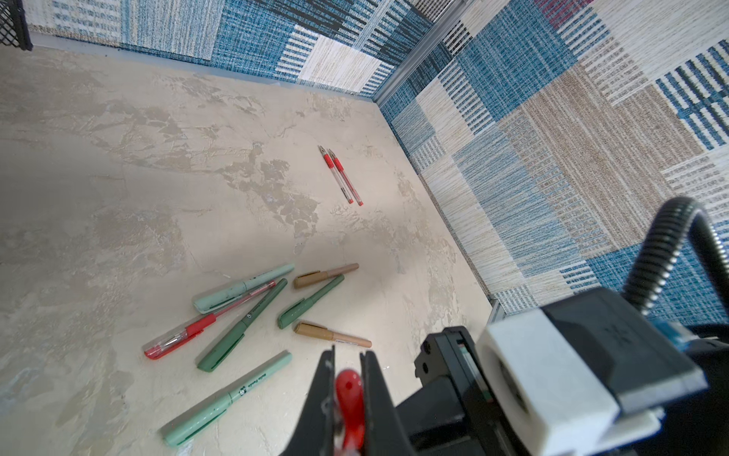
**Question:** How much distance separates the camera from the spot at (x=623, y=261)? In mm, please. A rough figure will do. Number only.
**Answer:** 600

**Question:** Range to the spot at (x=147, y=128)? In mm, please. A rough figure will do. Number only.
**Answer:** 345

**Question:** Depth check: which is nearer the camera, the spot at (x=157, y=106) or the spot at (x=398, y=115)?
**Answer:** spot at (x=157, y=106)

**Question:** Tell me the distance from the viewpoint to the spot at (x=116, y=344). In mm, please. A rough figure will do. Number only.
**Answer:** 241

